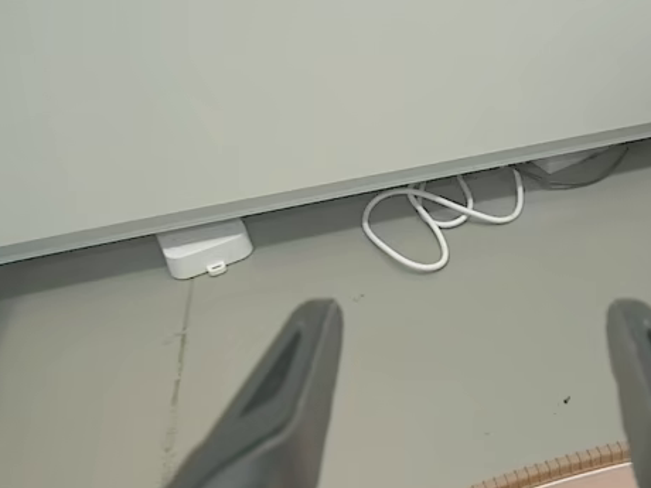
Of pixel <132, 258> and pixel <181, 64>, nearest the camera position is pixel <181, 64>.
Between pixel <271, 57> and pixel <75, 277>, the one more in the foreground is pixel <271, 57>.
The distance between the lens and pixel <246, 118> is 0.725m.
